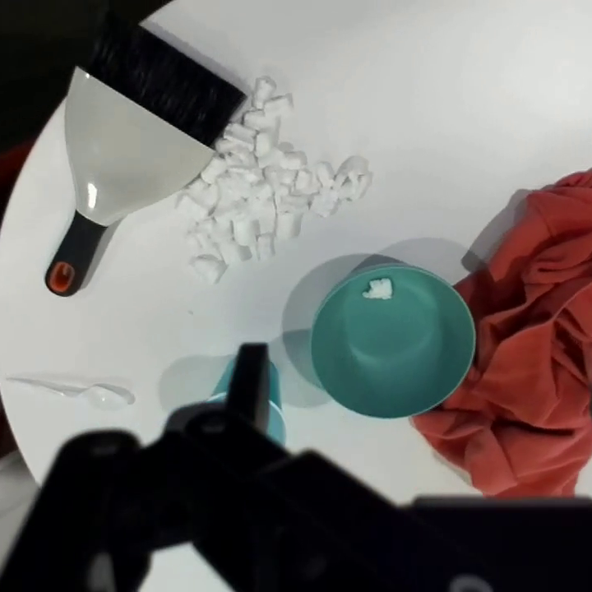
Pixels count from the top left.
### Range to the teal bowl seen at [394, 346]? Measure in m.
0.69 meters

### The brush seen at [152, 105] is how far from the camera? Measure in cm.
58 centimeters

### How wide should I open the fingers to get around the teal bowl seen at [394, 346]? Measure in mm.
173 millimeters

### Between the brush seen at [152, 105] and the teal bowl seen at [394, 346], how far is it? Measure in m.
0.36 meters

